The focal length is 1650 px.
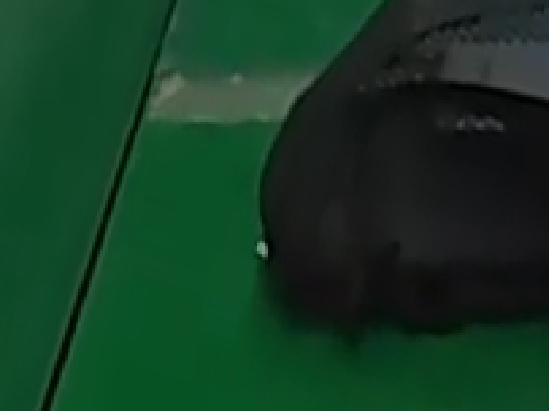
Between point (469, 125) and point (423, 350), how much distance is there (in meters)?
0.073

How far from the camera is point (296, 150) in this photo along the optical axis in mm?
539

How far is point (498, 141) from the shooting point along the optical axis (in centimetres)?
50.1

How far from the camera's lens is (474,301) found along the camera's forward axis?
525 millimetres

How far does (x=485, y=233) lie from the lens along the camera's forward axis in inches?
20.40

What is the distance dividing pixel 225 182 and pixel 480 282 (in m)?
0.103

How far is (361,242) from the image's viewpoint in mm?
526

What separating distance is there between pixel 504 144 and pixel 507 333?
0.063 metres

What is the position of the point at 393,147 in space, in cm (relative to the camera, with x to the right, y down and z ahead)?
(3.7, -1.8, 51.6)

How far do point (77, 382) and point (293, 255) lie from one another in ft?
0.273

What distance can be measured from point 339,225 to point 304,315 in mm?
32

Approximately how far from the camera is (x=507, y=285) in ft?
1.714

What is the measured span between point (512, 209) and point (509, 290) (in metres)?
0.027

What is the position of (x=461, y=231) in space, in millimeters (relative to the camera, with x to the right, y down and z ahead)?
(59, 8, 519)

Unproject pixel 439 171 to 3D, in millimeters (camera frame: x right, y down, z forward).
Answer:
(52, -11, 516)

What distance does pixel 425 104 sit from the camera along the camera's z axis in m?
0.510

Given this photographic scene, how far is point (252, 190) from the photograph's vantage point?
1.830ft

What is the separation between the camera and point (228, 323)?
52.7cm
